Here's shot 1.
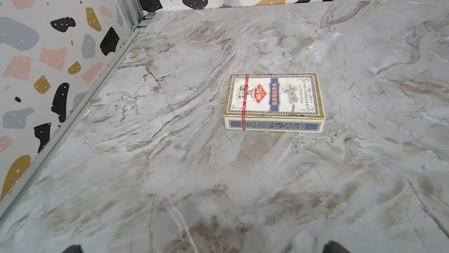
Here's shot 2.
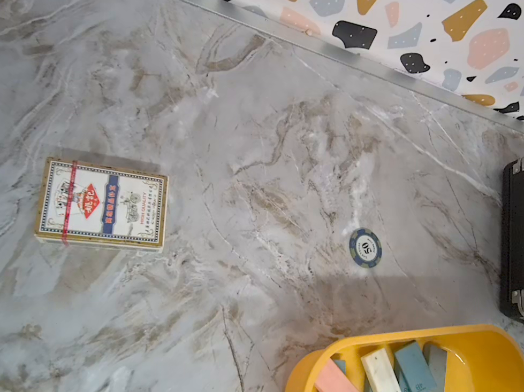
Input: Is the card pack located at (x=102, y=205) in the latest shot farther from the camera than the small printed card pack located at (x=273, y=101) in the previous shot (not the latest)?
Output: yes
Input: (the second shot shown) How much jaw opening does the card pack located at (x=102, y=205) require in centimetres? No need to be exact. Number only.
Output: 6
